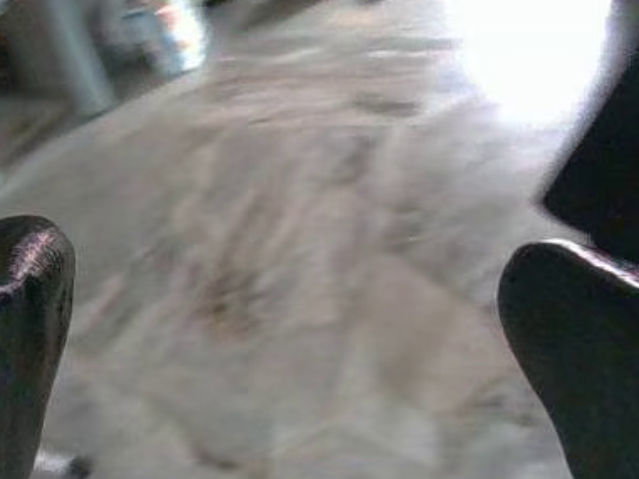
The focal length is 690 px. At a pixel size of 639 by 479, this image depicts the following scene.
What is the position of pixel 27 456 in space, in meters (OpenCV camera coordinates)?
(-0.036, 0.027, 0.083)

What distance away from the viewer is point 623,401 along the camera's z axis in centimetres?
8.1

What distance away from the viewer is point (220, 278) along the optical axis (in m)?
1.298

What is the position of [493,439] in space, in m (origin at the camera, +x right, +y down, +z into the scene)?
(0.239, 0.278, 0.984)

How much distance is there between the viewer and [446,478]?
3.110 feet

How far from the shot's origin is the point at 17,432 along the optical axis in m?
0.077

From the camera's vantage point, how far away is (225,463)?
990 mm

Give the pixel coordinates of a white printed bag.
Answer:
(160, 27)

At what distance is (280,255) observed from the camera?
133.0 centimetres

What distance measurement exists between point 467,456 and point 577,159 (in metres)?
0.477

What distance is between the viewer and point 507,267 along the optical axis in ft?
0.354

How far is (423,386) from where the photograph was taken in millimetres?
1061
